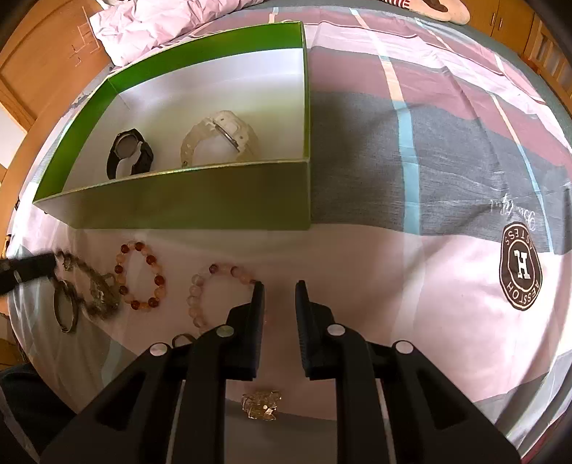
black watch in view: yes
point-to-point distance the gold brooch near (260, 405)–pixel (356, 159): 18.4 cm
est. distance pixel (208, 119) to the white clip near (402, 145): white clip not visible
